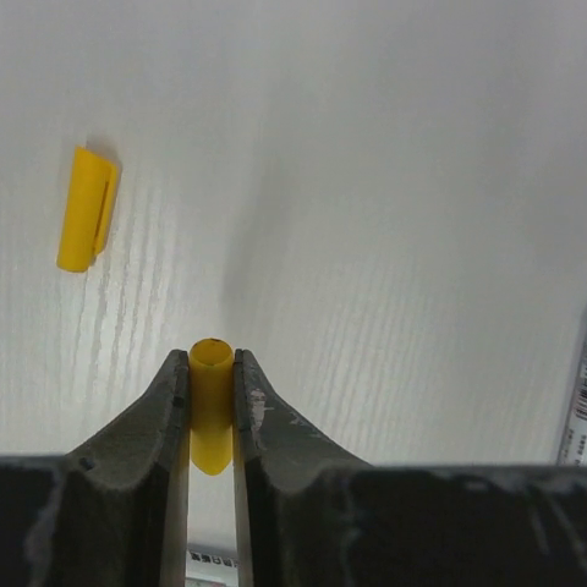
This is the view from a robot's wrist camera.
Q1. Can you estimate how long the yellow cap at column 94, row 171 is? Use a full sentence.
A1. Based on the photo, the length of the yellow cap at column 94, row 171 is estimated at 0.040 meters.

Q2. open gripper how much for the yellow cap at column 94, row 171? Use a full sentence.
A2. The yellow cap at column 94, row 171 has a width of 0.015 meters.

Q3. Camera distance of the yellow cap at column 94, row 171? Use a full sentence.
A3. The yellow cap at column 94, row 171 is at a depth of 0.174 meters.

